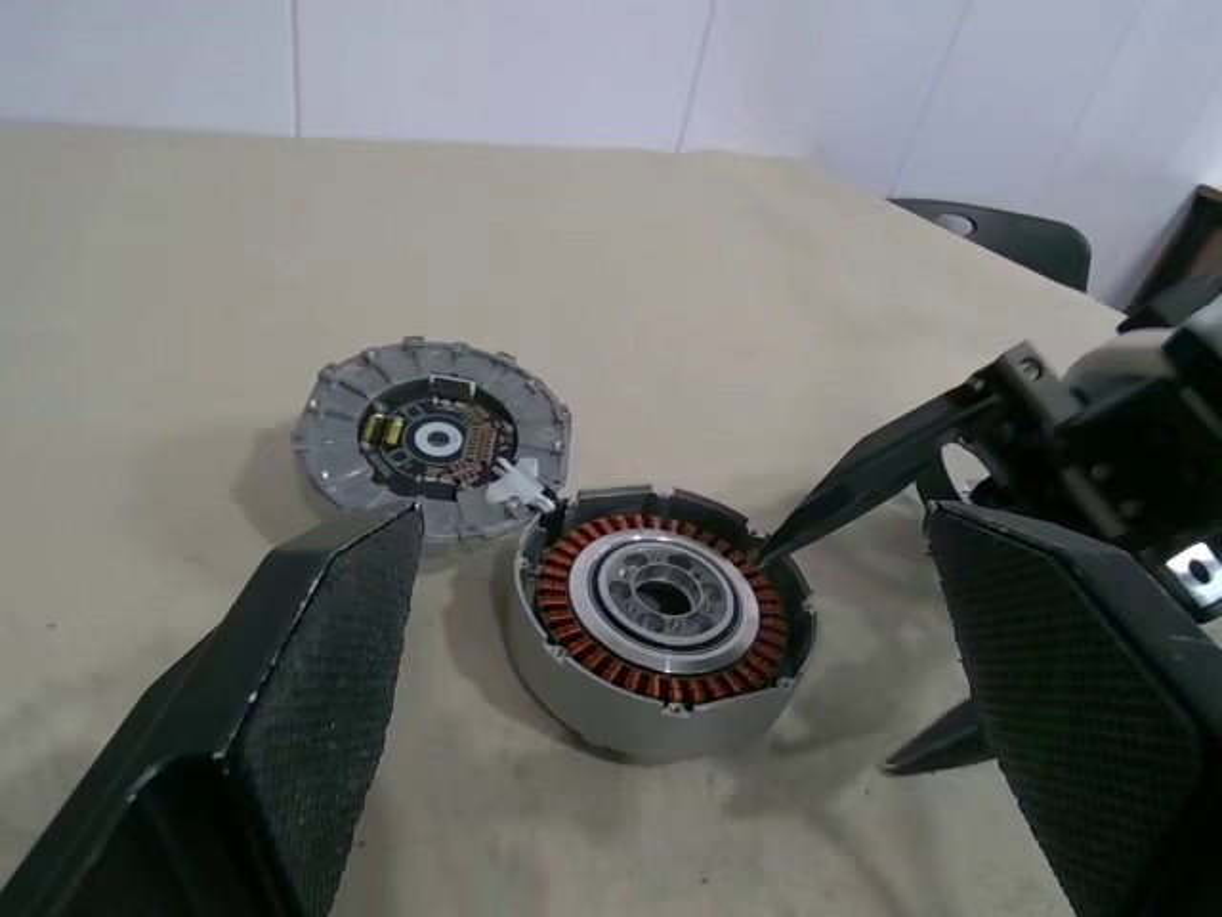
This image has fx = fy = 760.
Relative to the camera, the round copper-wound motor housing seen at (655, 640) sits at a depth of 0.201 metres.
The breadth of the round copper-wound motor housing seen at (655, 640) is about 0.083 metres.
